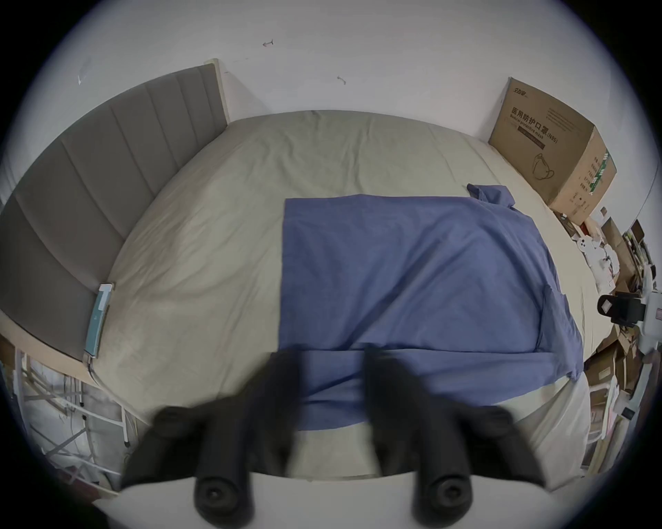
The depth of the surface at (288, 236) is 30.1 cm.
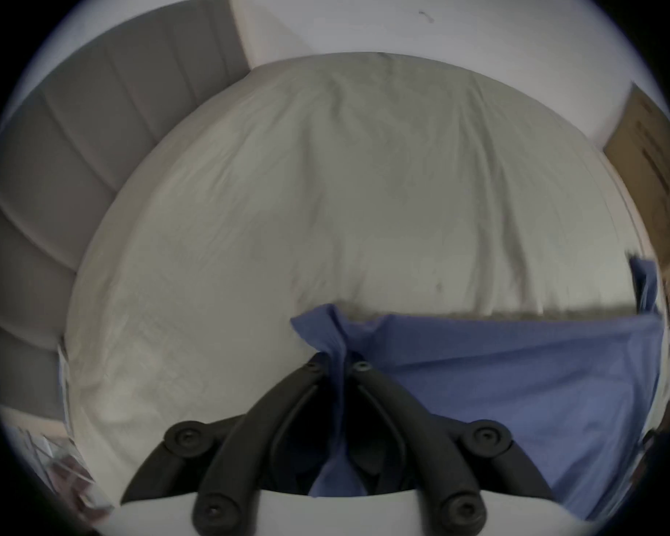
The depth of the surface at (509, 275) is 10.3 cm.
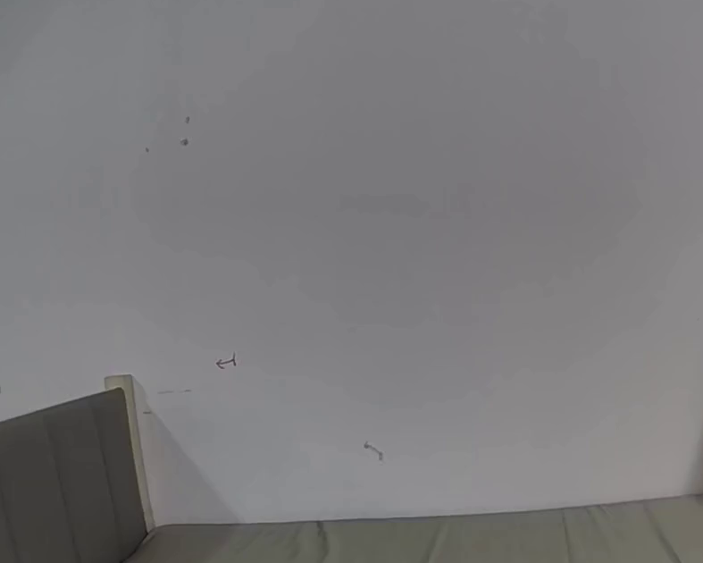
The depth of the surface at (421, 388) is 110.4 cm.
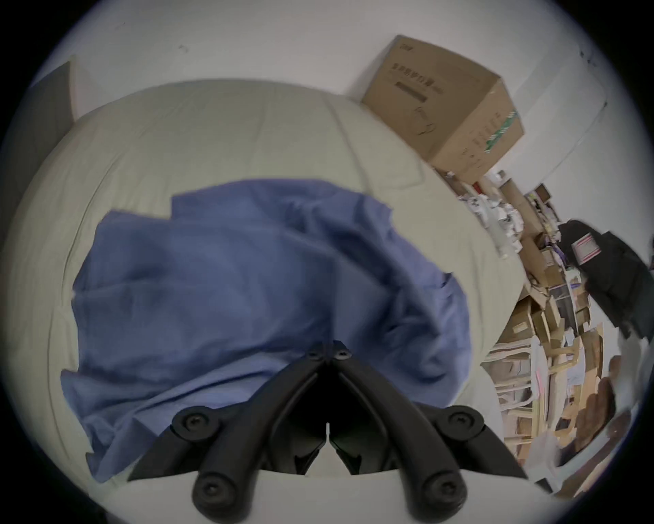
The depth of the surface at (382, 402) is 5.5 cm.
